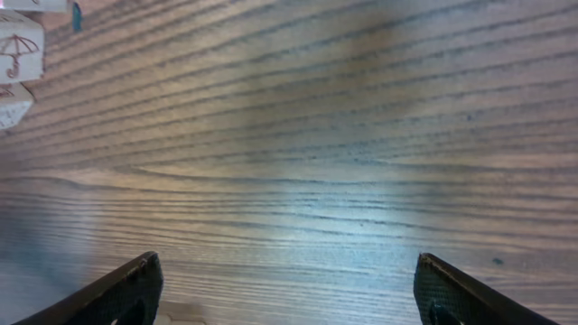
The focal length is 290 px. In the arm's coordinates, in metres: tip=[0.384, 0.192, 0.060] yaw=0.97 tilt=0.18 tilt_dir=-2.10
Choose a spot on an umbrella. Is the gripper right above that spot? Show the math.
Umbrella: pixel (16, 46)
Spot straight below the gripper: (310, 174)
Gap right in the image ≈ -0.143 m
Gap up in the image ≈ 0.061 m
Image right, in the arm's axes = (cos(yaw), sin(yaw)) = (cos(0.97), sin(0.97)) = (0.565, 0.825)
Image up, in the arm's axes = (-sin(yaw), cos(yaw)) = (-0.825, 0.565)
Move = gap right × image right + gap up × image up = -0.143 × (0.565, 0.825) + 0.061 × (-0.825, 0.565) = (-0.131, -0.084) m
Target = tip + move = (0.384, 0.192) + (-0.131, -0.084) = (0.253, 0.108) m
Length of the move = √((-0.131)² + (-0.084)²) = 0.156 m
Lined up (within 0.02 m)? 0.156 ≥ 0.02, so no
